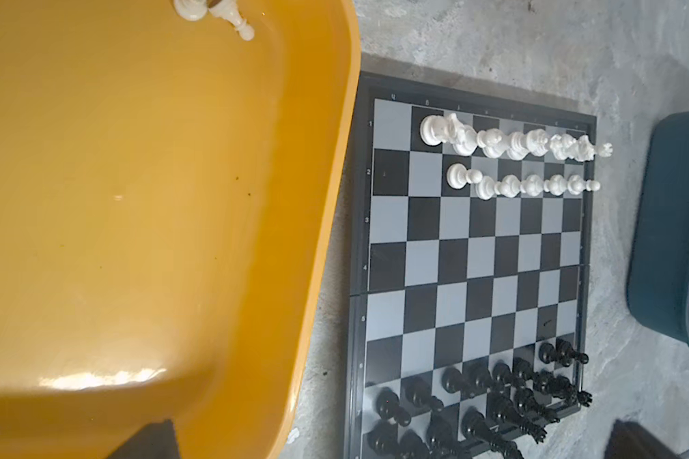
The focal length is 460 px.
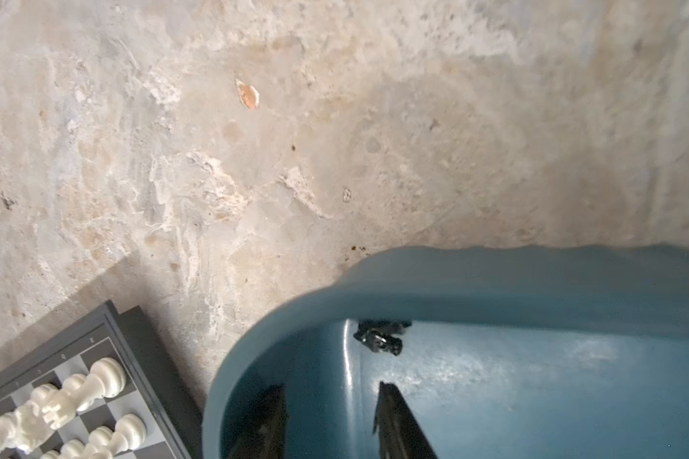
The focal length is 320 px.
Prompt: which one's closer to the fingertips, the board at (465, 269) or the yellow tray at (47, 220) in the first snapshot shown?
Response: yellow tray

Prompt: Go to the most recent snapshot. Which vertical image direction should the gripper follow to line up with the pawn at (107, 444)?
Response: down

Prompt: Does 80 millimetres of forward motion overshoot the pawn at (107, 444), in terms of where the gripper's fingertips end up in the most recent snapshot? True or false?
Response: true

